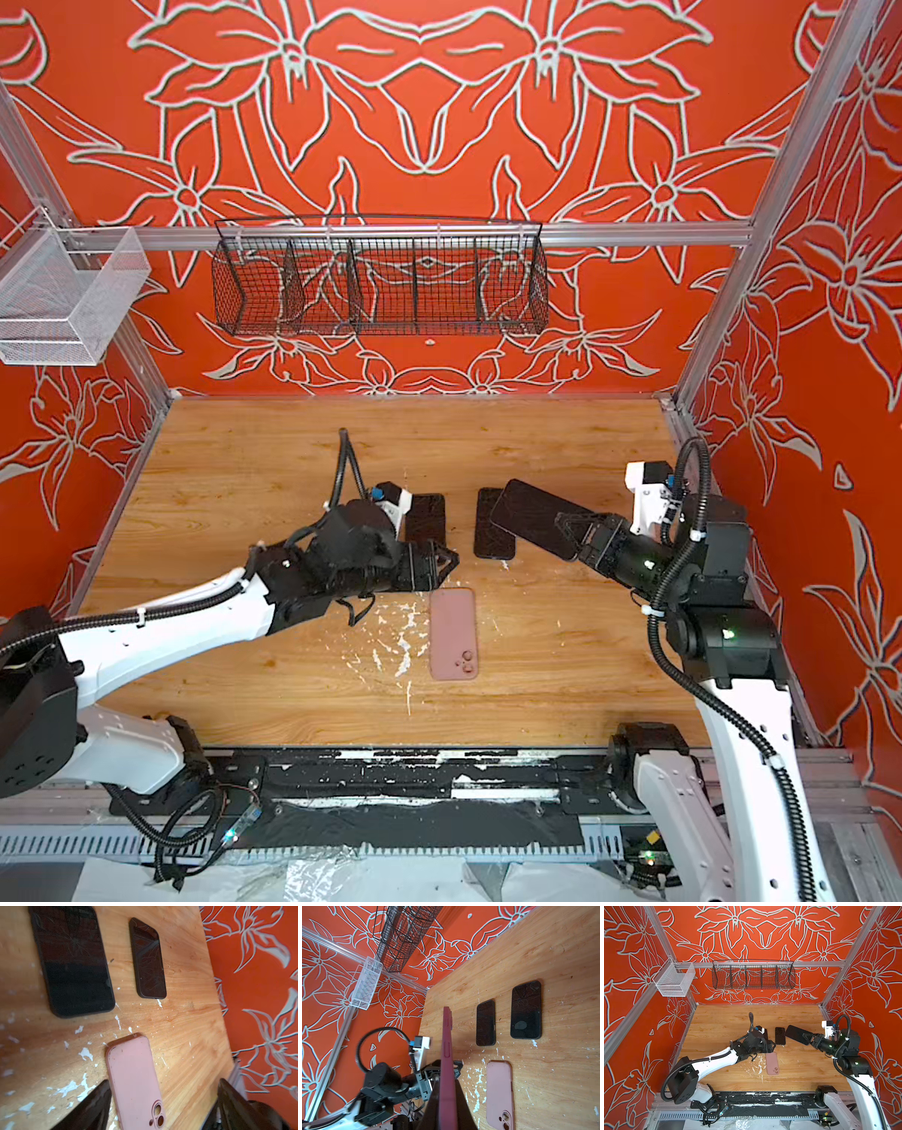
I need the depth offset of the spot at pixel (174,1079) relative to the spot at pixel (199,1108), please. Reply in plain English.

My estimate is -44 mm.

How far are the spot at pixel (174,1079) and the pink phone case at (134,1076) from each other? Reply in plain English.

approx 100 mm

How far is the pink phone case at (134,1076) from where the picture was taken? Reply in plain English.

Roughly 198 mm.

